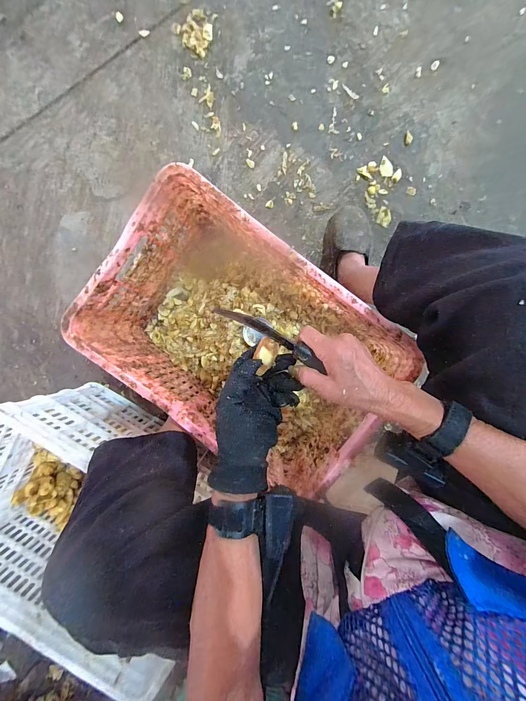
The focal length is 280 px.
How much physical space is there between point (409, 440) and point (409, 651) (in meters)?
0.164

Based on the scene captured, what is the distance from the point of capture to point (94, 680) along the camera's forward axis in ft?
1.629

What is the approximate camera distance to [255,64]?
699 millimetres

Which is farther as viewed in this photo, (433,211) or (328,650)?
(433,211)

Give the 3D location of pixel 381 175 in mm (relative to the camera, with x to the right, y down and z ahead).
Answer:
(289, -426, 686)

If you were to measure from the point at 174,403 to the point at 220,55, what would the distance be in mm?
851

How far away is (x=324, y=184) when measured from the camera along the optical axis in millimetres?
697

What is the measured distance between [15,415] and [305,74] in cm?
98.2

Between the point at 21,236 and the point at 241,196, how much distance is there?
0.616m

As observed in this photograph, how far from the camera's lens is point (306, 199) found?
27.56 inches

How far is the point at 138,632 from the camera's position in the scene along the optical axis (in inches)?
11.85

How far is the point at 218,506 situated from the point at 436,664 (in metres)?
0.210

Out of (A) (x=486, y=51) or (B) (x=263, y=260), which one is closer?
(B) (x=263, y=260)

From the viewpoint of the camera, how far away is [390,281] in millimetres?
456

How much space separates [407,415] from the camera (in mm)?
283

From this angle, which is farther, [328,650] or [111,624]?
[111,624]

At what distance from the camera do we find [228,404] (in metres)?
0.317

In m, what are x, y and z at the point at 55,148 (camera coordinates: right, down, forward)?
(-0.547, -0.532, 0.741)

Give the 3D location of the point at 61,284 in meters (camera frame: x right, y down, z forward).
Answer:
(-0.548, -0.179, 0.763)

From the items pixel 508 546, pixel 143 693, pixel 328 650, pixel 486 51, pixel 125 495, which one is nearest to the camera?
pixel 328 650

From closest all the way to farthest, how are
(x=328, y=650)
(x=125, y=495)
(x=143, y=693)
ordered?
(x=328, y=650), (x=125, y=495), (x=143, y=693)

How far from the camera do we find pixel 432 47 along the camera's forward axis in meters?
0.664

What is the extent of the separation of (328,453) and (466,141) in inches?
31.40
